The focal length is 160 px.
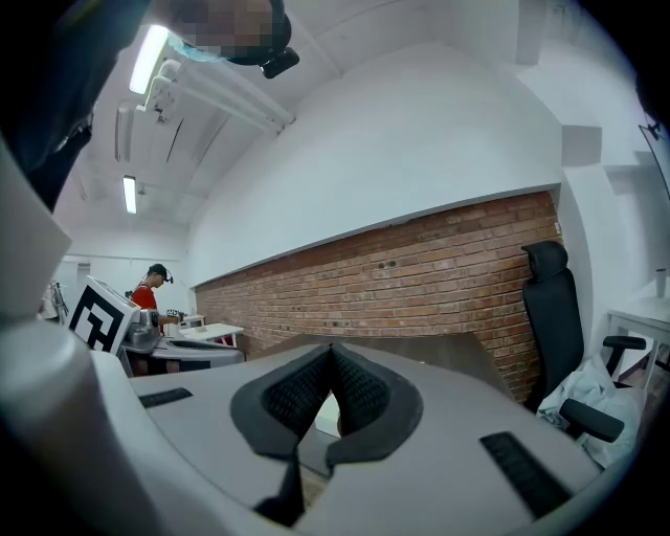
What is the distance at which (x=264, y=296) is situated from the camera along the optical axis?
1.549 meters

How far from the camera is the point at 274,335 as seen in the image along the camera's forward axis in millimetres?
1442

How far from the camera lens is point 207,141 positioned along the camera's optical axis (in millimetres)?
1551

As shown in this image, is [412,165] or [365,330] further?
[365,330]

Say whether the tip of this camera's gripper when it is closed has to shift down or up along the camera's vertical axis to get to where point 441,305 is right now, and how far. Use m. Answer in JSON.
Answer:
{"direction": "down", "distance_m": 0.175}

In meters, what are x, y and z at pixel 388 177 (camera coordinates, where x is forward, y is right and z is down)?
(0.801, 0.319, -0.488)

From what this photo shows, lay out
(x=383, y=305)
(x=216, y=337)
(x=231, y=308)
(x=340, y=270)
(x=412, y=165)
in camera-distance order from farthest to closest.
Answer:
1. (x=231, y=308)
2. (x=216, y=337)
3. (x=340, y=270)
4. (x=383, y=305)
5. (x=412, y=165)

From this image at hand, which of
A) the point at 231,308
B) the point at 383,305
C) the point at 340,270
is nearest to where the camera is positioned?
the point at 383,305

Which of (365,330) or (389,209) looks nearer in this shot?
(389,209)

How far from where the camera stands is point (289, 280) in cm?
135.8

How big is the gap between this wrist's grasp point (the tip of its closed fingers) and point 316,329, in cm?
117.1

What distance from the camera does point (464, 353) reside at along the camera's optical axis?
0.499m

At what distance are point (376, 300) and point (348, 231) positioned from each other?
1.512 feet

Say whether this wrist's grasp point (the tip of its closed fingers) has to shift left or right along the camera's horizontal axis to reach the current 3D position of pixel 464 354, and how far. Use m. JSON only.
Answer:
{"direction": "right", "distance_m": 0.556}

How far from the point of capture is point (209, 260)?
7.231 ft

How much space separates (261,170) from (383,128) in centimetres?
132.7

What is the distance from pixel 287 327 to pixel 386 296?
93.6 cm

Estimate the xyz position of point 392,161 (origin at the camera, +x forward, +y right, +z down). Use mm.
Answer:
(790, 344, -590)

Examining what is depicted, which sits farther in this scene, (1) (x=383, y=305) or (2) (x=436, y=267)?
(1) (x=383, y=305)

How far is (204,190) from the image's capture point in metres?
2.449

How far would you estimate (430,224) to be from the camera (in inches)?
31.55

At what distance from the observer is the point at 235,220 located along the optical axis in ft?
5.696

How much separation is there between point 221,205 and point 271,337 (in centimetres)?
207.6

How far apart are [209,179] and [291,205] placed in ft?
7.879

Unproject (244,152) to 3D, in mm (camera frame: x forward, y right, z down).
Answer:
(1854, -1288, -1632)

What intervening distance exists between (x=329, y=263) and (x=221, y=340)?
5.227ft

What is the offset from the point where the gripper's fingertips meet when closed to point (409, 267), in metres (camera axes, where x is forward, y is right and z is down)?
(0.750, 0.453, -0.031)
